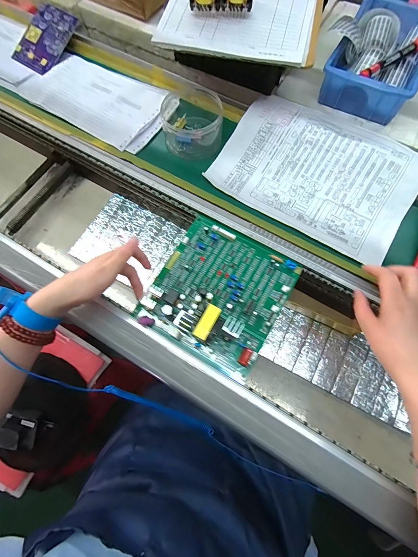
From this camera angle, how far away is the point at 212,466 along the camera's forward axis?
0.385 metres

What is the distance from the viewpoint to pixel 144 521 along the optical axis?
0.252 meters

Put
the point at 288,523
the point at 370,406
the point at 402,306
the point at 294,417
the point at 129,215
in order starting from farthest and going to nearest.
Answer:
1. the point at 129,215
2. the point at 370,406
3. the point at 288,523
4. the point at 294,417
5. the point at 402,306

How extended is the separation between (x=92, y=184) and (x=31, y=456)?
0.575m

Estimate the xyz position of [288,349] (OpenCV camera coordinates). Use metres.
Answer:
(0.133, 0.118, 0.454)

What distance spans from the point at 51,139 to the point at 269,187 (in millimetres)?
402

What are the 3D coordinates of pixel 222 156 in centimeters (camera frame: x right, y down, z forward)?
(2.2, -20.0, 44.7)

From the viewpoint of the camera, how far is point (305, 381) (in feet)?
1.443

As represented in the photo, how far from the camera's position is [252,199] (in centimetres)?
42.1

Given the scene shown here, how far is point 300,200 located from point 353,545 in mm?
795

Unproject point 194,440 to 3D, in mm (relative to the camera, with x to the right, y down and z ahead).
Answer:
(-22, 248, 420)

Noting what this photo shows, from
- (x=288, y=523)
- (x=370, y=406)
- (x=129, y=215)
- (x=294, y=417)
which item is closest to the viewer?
(x=294, y=417)

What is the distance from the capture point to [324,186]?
1.386 ft

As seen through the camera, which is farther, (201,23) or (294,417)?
(201,23)

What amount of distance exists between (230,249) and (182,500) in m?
0.328

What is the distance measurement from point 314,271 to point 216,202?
179 mm

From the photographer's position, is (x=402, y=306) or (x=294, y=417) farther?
(x=294, y=417)

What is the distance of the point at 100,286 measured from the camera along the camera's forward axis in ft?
1.039

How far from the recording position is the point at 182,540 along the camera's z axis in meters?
0.250

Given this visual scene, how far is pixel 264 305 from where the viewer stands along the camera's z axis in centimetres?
38.2

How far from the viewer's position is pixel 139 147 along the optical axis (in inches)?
18.10

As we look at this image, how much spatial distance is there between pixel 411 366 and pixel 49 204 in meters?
0.640

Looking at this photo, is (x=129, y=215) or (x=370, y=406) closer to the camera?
(x=370, y=406)
